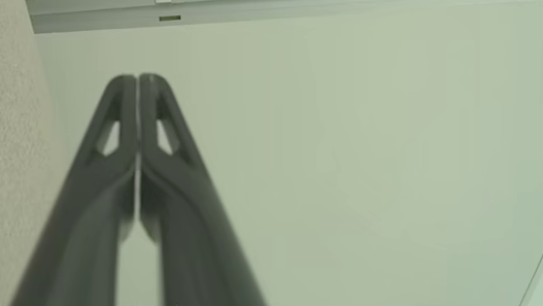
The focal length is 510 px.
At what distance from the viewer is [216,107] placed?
0.838 m

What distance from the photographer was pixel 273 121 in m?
0.871

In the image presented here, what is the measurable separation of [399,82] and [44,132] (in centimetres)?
59.3

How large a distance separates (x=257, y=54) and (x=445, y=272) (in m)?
0.669

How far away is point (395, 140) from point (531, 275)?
0.509 metres

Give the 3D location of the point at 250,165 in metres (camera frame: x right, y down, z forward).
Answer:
(-0.037, 0.021, 0.934)

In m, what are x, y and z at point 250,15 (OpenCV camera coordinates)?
(-0.025, -0.196, 0.728)

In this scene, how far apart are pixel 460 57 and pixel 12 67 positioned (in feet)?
2.247

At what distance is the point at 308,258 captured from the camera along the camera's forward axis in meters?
1.125

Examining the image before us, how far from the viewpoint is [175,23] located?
72.1 cm

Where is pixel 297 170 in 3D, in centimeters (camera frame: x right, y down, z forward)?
(4.2, 2.9, 95.4)

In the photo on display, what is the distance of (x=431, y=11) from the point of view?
775 millimetres

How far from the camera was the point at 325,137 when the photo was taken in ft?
2.987

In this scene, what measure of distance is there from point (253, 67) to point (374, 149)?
271 mm

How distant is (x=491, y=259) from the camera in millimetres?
1189

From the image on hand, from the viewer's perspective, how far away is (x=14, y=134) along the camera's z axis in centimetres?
34.1

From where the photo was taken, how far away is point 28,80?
37.1cm
